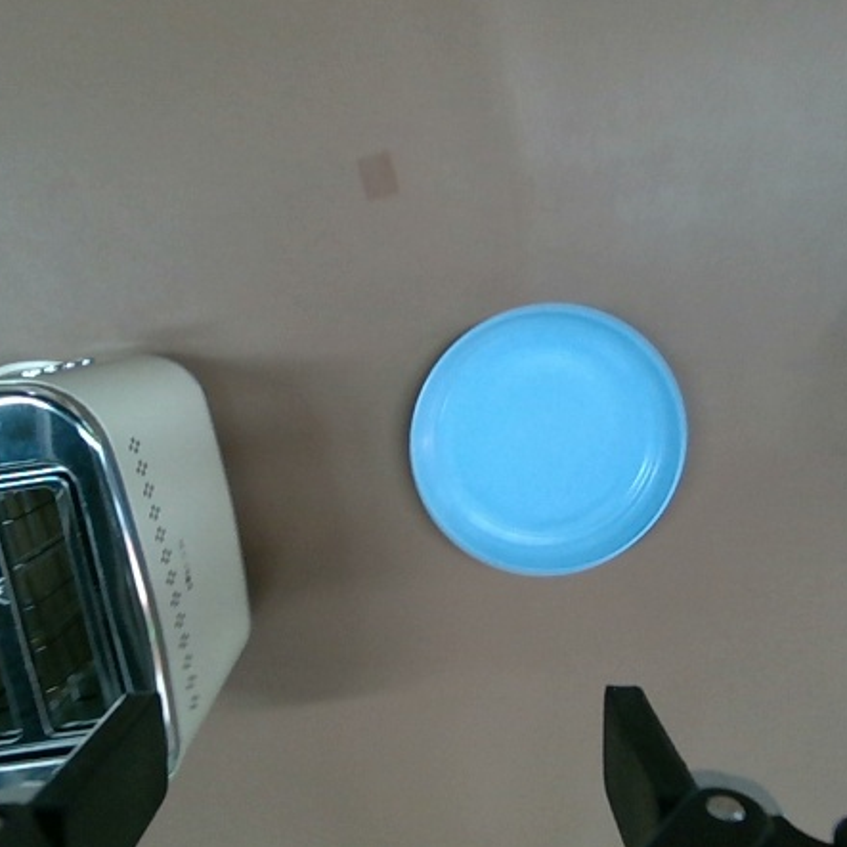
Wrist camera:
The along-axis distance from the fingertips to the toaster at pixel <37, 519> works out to 24.1 cm.
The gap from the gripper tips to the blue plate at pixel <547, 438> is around 40.0 cm.
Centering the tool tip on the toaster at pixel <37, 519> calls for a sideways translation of 21.0 cm left.
